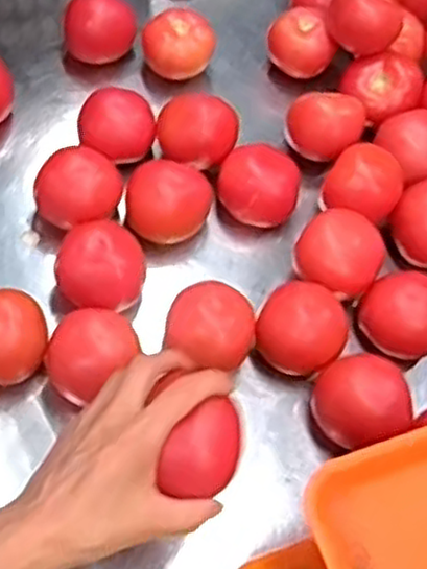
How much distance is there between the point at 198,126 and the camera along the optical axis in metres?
0.684

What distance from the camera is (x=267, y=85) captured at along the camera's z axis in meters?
0.813

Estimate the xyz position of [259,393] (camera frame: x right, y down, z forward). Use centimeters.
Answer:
(3.7, 8.8, 64.7)

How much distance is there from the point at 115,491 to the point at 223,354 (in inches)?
8.02

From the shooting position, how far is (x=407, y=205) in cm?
70.2

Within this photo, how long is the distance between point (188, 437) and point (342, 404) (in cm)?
17.4

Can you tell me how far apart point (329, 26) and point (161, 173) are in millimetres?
252

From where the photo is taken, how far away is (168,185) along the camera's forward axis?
2.147ft

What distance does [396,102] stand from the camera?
75.2 cm

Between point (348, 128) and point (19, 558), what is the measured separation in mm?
474

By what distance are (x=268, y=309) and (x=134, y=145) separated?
20.3cm

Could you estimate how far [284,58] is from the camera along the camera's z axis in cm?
78.7

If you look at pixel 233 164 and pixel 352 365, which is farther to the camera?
pixel 233 164

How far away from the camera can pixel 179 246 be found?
696 millimetres

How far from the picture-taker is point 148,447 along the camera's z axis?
440mm

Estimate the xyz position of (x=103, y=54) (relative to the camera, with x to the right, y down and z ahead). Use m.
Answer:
(-0.113, -0.239, 0.760)

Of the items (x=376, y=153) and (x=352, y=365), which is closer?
(x=352, y=365)

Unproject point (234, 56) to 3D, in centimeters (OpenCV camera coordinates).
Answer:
(2.3, -25.1, 82.0)

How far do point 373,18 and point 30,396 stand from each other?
47.8cm

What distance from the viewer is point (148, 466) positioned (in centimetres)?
44.0
